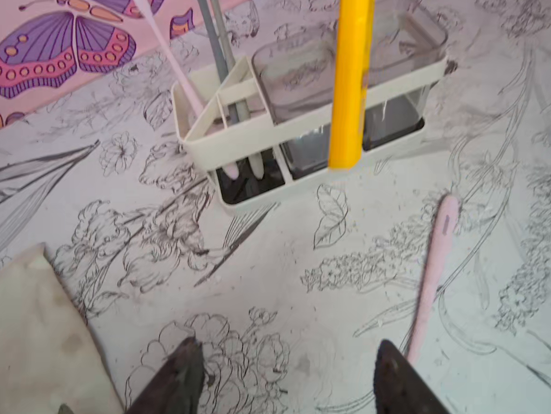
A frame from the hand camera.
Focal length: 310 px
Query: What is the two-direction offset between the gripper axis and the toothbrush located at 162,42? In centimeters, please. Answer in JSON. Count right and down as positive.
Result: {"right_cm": -10.0, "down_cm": -6.6}
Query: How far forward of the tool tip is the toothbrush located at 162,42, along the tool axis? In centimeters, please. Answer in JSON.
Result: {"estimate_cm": 20.7}
